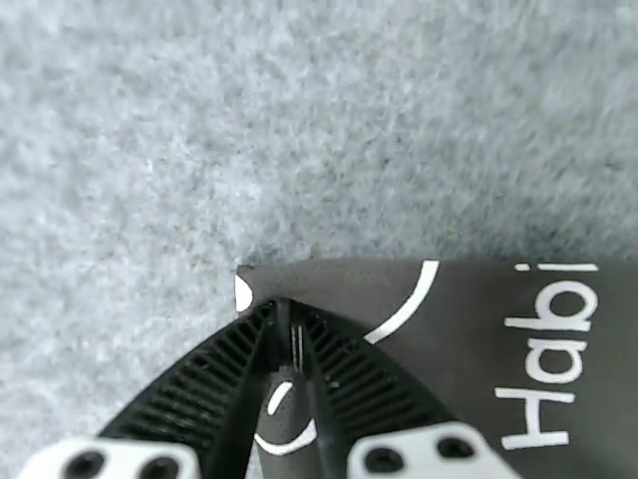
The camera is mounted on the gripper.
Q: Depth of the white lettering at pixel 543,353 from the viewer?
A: About 12.0 centimeters
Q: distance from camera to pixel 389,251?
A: About 11.5 centimeters
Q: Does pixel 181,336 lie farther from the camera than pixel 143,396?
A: Yes
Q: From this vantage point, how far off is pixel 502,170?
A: About 11.1 centimeters
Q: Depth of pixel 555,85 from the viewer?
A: About 10.6 centimeters
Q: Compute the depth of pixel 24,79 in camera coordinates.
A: About 10.2 centimeters
